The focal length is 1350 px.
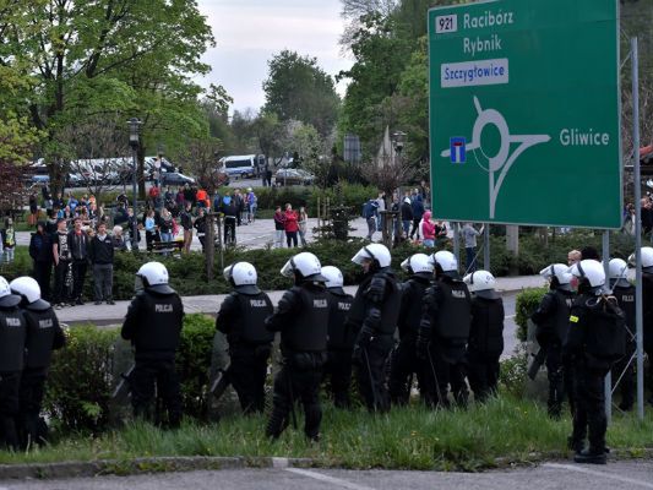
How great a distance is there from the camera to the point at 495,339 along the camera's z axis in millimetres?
14097

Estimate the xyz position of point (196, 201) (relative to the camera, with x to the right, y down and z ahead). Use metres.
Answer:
(-4.21, -1.41, 43.93)

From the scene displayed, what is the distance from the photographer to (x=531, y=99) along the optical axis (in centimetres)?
1445

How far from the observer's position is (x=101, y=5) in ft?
143

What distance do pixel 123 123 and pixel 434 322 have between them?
35.0 meters

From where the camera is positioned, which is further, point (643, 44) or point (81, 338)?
point (643, 44)

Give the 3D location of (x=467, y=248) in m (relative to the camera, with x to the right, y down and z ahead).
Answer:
(3.28, 0.07, 31.48)

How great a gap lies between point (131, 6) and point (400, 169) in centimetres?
1055

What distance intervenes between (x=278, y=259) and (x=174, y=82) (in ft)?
59.2

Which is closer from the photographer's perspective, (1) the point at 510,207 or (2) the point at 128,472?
(2) the point at 128,472

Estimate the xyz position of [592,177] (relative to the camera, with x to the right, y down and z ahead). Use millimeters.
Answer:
(2695, -689, 13704)

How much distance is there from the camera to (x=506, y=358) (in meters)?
16.5

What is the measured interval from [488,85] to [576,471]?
17.3ft

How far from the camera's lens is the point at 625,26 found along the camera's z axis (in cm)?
7088

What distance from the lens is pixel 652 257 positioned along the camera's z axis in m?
15.4

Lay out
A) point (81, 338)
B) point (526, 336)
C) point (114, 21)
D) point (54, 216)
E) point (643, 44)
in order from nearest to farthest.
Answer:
point (81, 338)
point (526, 336)
point (54, 216)
point (114, 21)
point (643, 44)

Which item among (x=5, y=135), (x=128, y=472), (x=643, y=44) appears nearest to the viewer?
(x=128, y=472)

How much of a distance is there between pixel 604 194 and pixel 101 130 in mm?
34008

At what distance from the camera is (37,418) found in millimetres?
12031

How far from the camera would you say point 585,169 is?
13790 mm

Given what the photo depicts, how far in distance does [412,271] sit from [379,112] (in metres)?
58.5

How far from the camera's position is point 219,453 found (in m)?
10.9

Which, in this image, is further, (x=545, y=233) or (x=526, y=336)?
(x=545, y=233)
